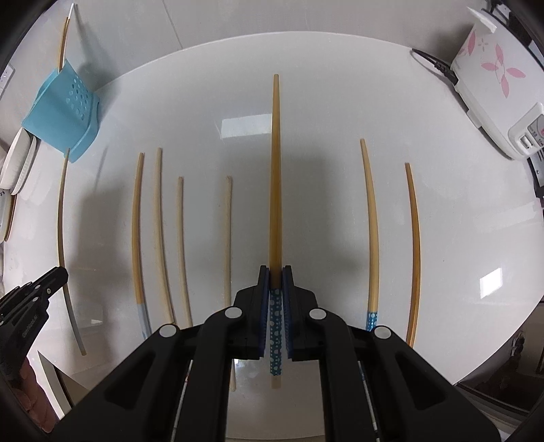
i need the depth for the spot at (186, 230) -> approx. 6.5 inches
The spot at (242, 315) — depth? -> approx. 2.9 inches
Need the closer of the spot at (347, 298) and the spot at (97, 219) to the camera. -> the spot at (347, 298)
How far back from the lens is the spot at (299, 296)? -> approx. 3.4 inches
